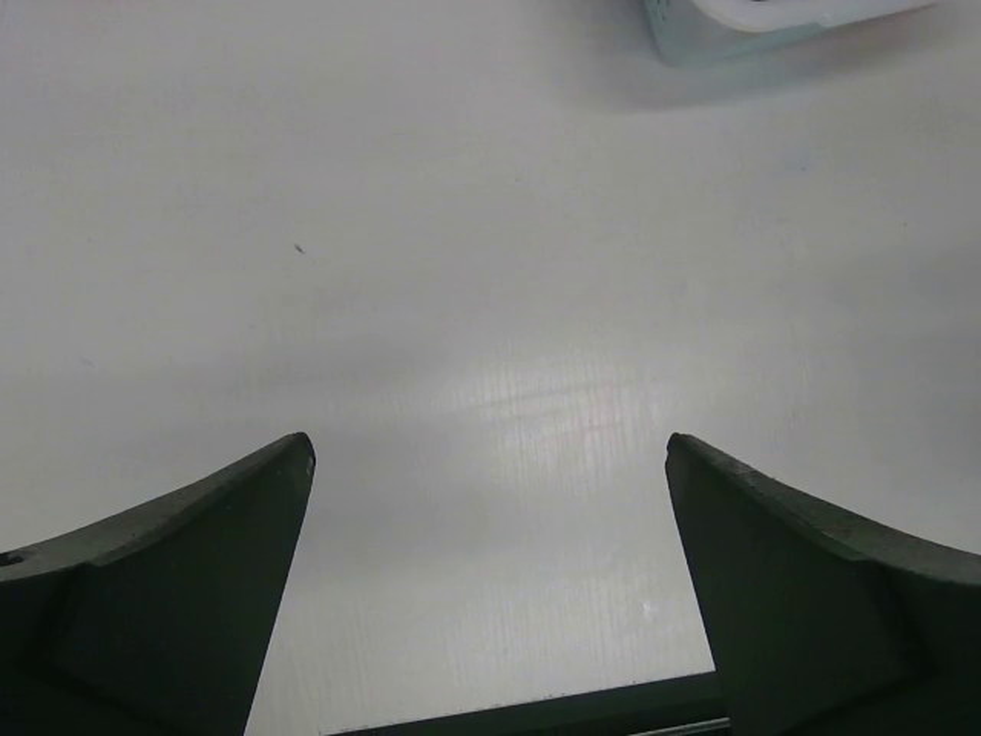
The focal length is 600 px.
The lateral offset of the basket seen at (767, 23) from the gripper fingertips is 0.127 m to the right.
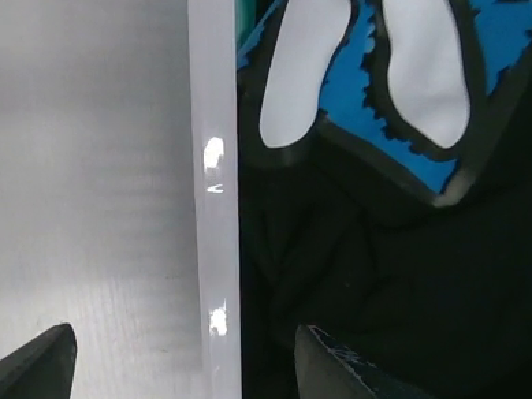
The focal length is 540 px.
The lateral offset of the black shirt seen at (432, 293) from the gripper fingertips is 0.098 m to the right.
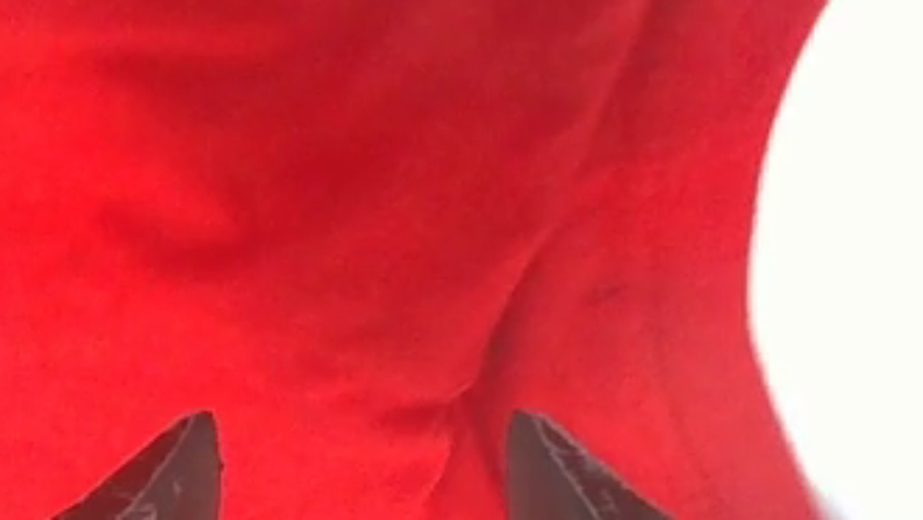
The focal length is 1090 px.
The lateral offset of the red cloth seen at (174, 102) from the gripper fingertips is 0.030 m to the left.
